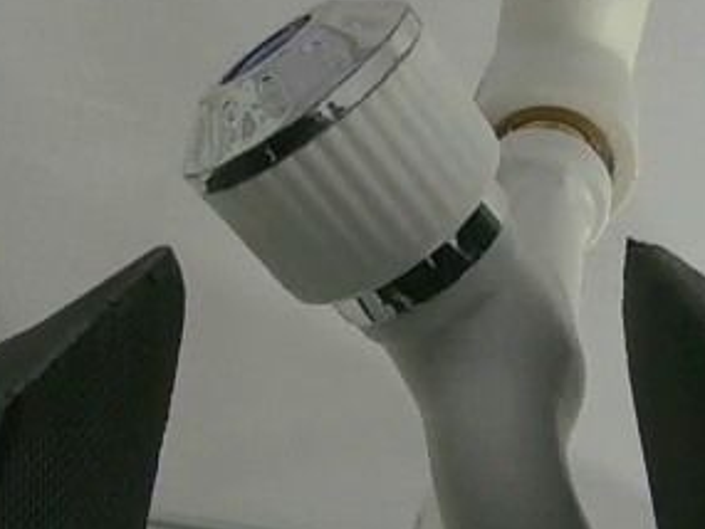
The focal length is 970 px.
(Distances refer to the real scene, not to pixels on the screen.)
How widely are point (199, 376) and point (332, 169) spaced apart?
0.76 metres

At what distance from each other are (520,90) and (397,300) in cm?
8.5

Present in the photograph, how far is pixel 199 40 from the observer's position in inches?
21.66

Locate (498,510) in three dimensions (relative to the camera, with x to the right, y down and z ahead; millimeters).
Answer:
(19, 32, 130)

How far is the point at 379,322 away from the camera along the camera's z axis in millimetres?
132

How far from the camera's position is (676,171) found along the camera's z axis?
0.56 m

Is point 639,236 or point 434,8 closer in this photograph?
point 434,8

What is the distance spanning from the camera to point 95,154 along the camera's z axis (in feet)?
2.11

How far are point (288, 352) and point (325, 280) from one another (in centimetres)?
67.9

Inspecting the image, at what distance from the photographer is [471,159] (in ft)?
0.41

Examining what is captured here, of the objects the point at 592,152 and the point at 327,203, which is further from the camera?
the point at 592,152

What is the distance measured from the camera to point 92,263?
0.74 m

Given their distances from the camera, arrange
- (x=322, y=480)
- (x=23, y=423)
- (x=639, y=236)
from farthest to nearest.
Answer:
(x=322, y=480) → (x=639, y=236) → (x=23, y=423)

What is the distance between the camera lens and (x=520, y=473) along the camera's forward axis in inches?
5.19

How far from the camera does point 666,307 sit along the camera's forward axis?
119 mm

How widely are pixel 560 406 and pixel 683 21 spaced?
1.301 ft

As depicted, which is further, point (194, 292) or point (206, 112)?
point (194, 292)

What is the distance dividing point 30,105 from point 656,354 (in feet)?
1.84

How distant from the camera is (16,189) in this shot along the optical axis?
68.5 centimetres

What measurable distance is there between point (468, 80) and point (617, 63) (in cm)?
33.2

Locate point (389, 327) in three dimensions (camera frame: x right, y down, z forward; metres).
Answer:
(0.005, 0.008, 0.132)

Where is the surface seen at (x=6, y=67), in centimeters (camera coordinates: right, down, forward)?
(-21.1, -12.1, 59.3)

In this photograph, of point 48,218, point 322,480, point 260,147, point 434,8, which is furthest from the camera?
point 322,480
